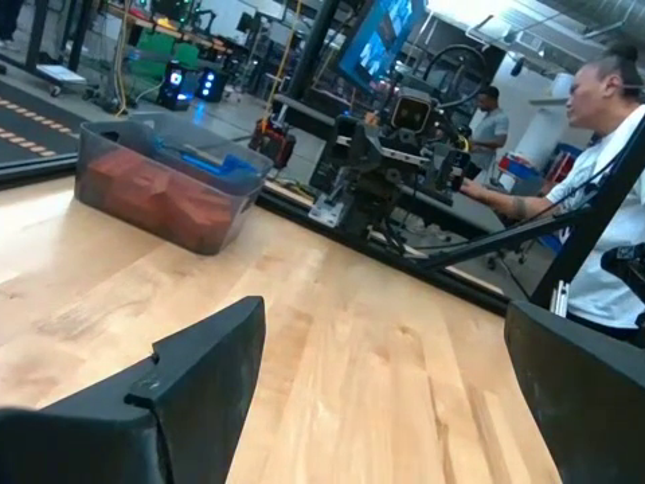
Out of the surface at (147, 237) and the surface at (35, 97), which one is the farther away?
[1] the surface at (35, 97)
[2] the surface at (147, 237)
1
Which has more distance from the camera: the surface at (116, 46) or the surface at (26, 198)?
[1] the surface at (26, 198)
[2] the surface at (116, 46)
2
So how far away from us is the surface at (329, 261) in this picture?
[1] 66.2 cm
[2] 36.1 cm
1
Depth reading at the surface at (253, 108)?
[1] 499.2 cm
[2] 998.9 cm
1
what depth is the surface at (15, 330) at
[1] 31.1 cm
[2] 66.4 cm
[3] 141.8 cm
1
